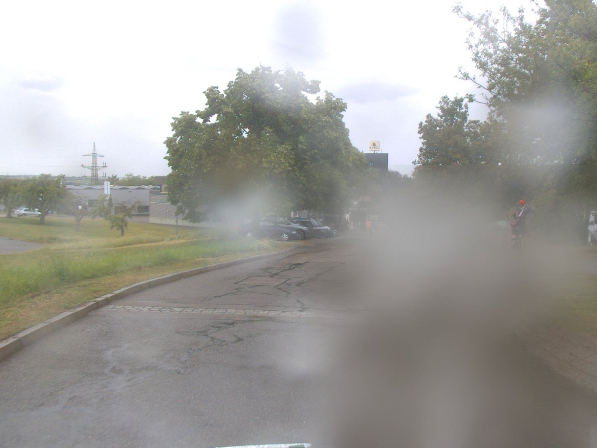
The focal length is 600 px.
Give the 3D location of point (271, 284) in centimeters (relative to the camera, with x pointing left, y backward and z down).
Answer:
(65, -1421, 136)

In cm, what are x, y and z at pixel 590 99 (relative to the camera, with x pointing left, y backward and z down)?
(-333, -683, -135)

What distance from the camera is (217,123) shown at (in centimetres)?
3036

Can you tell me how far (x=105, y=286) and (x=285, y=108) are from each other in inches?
845

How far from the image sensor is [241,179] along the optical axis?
29.0 metres

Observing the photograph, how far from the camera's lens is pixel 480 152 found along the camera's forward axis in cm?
3021

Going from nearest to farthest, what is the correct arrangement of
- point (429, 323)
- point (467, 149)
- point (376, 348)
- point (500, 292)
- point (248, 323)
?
1. point (376, 348)
2. point (248, 323)
3. point (429, 323)
4. point (500, 292)
5. point (467, 149)

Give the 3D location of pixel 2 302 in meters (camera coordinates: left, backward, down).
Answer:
(4.30, -8.79, 1.09)

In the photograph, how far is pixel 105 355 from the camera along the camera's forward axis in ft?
21.7

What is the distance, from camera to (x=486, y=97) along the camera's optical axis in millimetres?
9582

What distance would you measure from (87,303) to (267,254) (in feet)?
42.5

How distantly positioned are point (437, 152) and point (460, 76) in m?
22.3

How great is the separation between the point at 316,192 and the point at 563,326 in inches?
1437

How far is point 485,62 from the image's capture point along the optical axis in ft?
29.3

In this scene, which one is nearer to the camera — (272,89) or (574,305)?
(574,305)

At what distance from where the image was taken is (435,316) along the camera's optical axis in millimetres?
10297

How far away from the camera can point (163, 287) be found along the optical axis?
42.1ft

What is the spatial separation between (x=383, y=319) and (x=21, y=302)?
18.5 feet

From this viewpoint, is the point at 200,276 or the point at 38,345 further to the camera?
the point at 200,276

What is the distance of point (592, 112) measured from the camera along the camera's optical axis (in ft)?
23.2

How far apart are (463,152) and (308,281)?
59.1 feet

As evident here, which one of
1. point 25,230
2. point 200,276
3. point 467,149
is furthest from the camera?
point 25,230

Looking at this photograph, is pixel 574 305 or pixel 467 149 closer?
pixel 574 305
